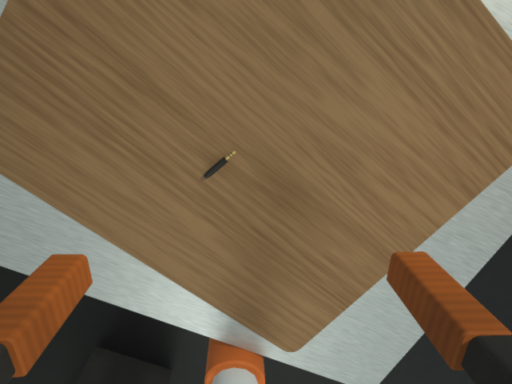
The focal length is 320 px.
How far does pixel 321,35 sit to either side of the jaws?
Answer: right 0.080 meters
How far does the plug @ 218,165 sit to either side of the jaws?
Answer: left 0.024 meters
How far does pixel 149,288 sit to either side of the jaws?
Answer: left 0.122 meters
